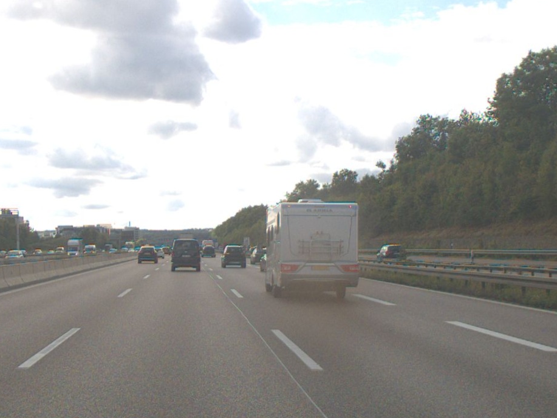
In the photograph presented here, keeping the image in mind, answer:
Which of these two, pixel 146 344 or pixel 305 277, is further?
pixel 305 277

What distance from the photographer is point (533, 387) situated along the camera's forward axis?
1085 centimetres

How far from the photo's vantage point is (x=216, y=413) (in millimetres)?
8854

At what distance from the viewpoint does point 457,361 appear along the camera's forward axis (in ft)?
43.4

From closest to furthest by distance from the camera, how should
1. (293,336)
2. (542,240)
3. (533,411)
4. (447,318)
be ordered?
(533,411) < (293,336) < (447,318) < (542,240)

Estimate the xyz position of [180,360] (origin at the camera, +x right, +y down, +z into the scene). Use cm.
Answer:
(-132, 192, 1297)

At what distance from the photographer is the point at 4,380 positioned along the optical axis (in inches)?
424

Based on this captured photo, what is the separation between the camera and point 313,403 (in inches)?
377

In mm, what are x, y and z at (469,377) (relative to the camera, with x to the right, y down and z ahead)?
(2250, 1904, 11742)

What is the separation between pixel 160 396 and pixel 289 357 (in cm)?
371

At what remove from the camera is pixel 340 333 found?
1734 centimetres

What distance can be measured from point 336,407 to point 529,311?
14.8m

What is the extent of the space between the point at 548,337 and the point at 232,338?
17.8 ft

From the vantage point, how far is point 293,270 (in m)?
27.2

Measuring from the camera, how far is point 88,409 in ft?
29.7

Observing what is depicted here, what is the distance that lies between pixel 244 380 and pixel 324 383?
895 mm

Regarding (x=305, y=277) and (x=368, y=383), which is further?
(x=305, y=277)

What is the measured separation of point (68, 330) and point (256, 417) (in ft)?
30.0

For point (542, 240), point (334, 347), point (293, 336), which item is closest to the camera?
point (334, 347)

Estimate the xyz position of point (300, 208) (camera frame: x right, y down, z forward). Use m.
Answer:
(0.59, 0.00, 27.42)

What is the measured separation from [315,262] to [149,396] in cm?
1759

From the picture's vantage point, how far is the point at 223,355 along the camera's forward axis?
45.0ft

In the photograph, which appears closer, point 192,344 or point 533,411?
point 533,411
